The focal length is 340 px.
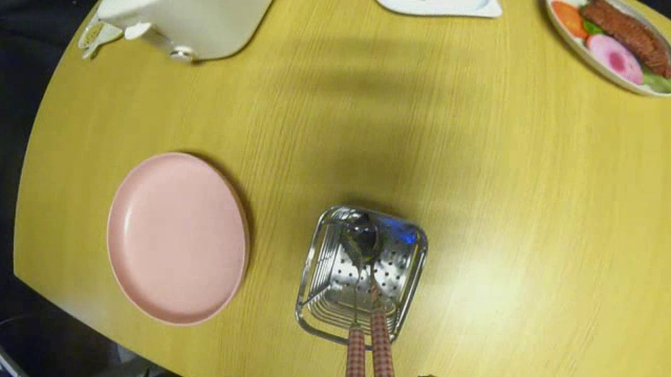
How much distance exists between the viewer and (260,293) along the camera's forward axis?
33.7 centimetres

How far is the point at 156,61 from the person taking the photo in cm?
42.3

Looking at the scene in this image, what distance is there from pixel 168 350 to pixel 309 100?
389 mm

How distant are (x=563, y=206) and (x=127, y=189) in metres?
0.48

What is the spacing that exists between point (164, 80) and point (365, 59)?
270mm

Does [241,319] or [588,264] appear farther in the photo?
[241,319]

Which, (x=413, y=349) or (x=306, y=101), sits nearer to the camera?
(x=413, y=349)

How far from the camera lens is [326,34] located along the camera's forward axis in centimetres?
36.3

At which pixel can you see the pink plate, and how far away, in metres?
[177,238], 0.368 metres

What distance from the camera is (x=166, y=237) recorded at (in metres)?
0.37

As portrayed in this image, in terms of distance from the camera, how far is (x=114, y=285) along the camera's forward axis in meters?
0.39

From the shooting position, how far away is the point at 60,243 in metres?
0.43

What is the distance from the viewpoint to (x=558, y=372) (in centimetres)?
24.8

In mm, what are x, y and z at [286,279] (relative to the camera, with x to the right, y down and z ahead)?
(-50, 104, 332)

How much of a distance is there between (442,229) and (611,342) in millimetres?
241

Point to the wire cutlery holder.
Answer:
(362, 274)

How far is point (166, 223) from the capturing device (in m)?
0.37

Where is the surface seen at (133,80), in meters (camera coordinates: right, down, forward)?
(-0.294, -0.204, 0.430)
